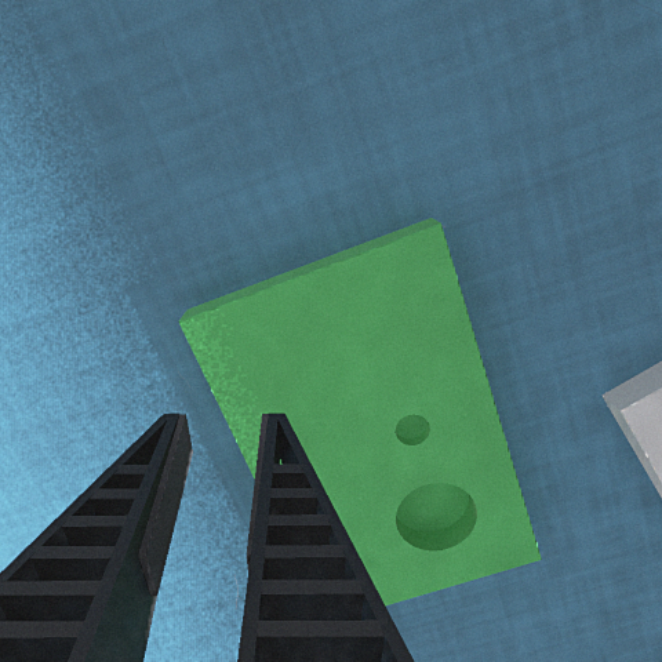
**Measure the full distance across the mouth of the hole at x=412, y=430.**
13 mm

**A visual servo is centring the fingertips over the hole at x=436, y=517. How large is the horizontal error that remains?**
102 mm

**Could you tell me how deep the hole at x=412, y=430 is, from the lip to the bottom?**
5 mm

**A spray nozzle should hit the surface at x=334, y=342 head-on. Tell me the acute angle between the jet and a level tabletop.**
90 degrees

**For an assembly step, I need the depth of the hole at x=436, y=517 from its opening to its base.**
11 mm

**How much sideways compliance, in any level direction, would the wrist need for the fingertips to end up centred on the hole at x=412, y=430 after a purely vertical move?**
68 mm

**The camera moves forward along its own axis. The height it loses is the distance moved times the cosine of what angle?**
19 degrees

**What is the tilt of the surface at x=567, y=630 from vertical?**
90 degrees

